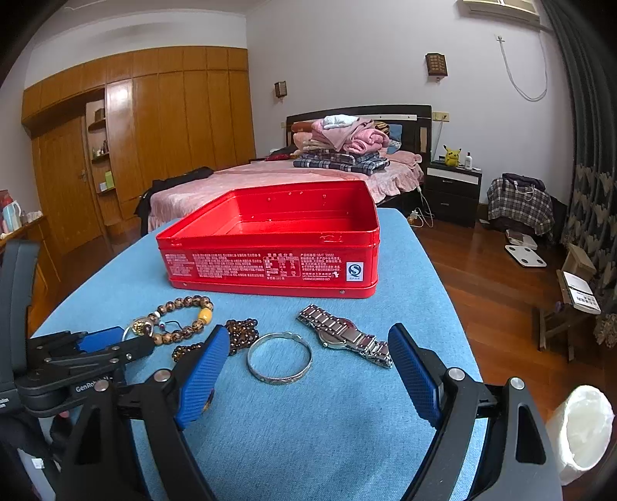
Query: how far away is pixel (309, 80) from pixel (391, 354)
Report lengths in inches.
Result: 127.3
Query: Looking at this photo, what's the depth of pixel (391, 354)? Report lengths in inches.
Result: 4.0
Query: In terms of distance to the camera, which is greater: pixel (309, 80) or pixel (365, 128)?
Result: pixel (309, 80)
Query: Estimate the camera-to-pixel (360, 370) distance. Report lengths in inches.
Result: 5.8
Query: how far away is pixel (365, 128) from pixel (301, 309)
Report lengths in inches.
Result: 53.3
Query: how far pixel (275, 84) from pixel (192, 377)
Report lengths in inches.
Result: 144.3
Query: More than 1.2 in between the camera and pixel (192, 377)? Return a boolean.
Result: true
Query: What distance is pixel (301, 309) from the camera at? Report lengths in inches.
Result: 8.3
